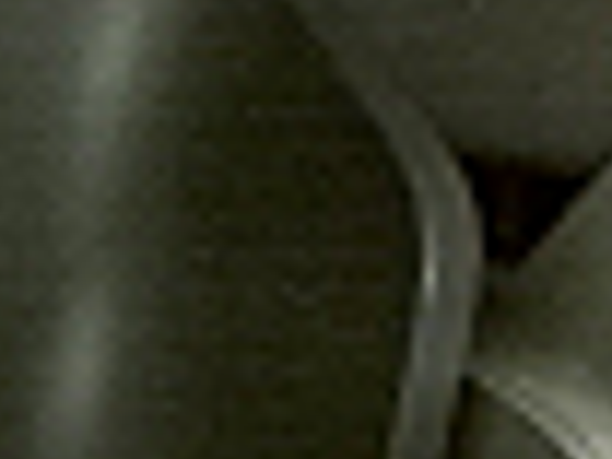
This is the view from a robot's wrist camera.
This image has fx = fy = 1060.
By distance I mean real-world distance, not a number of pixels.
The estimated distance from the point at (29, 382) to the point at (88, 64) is 4.9 cm.
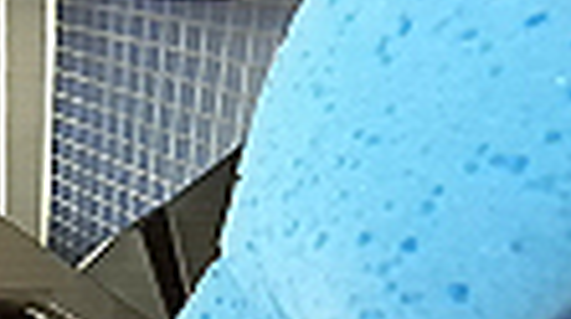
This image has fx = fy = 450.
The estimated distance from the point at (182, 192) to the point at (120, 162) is 49.0 cm.
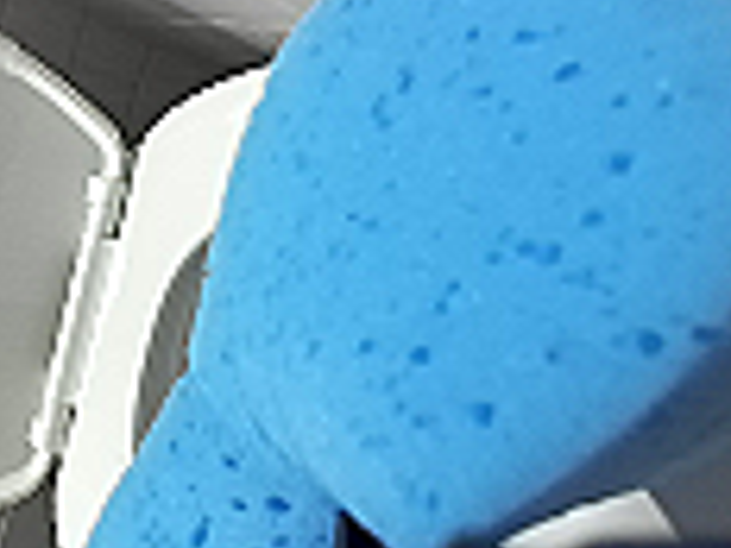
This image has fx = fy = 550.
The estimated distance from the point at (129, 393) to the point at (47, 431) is 8.7 cm.
